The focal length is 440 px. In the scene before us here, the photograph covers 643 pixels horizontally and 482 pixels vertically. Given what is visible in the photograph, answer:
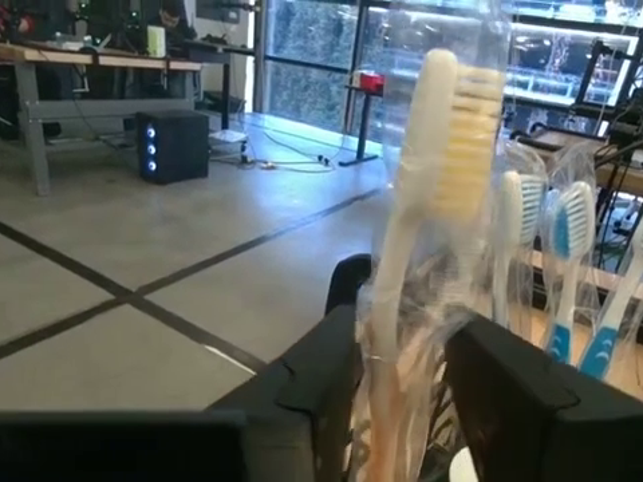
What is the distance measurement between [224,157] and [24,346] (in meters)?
2.724

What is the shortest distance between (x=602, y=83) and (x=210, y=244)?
2.913m

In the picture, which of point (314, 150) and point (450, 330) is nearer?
point (450, 330)

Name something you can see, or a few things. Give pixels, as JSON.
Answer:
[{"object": "clear plastic wrapper", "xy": [432, 174]}]

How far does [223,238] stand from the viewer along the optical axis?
254.4cm

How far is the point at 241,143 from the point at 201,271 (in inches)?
91.70

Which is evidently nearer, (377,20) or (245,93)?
(377,20)

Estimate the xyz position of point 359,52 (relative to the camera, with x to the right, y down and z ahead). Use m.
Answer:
(0.416, -2.015, 4.632)

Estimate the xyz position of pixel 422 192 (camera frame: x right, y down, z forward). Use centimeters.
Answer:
(2.0, -1.0, 8.5)

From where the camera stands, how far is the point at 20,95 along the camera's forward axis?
257.9 cm

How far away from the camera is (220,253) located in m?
2.380

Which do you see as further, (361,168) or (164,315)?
(361,168)

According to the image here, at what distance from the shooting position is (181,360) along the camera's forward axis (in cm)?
158.8

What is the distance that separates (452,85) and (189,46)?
154.38 inches

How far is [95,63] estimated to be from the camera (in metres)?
2.753

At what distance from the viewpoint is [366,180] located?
4.006 metres

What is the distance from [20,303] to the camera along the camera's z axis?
181.9 centimetres

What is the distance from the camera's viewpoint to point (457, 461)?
15.8cm
